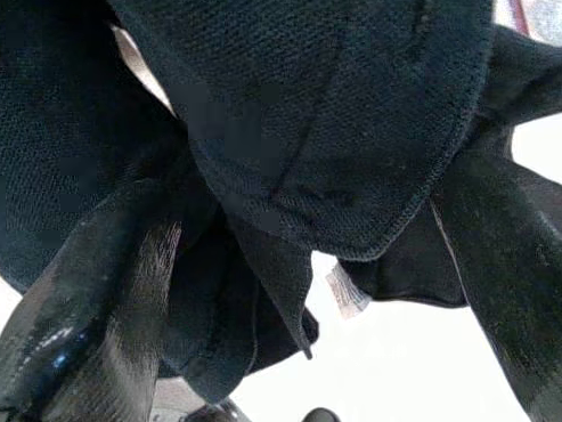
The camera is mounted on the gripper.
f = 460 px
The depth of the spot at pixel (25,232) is 0.103 m.
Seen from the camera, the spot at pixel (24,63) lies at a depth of 0.088 m.
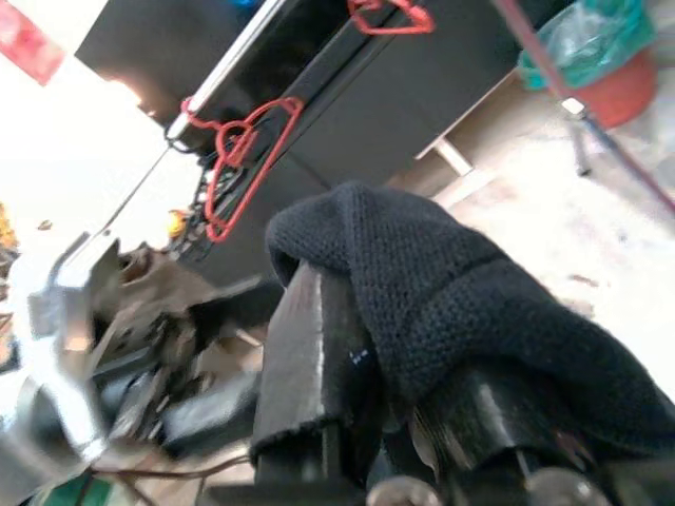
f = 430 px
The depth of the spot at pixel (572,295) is 0.874 m.
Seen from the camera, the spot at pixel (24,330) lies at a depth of 0.155 m.
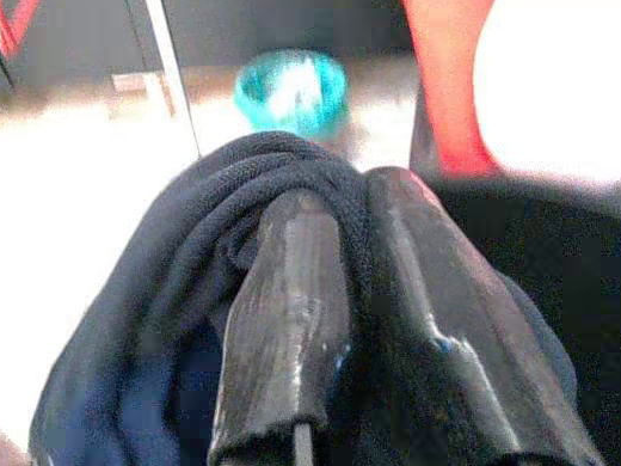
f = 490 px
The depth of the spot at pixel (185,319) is 0.112 m.
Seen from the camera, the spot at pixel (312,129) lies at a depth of 1.054 m.
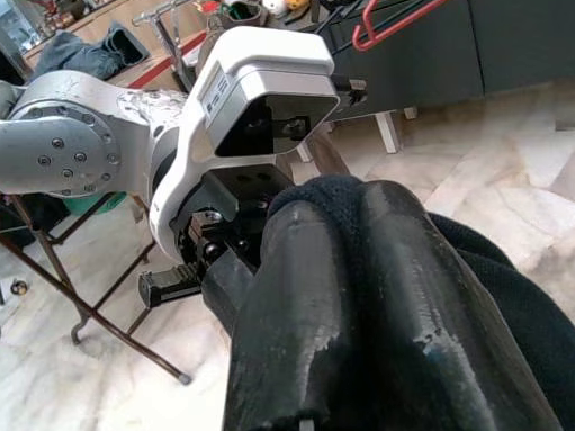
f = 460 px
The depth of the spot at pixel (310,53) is 0.149 m.
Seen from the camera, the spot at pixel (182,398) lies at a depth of 1.180 m.
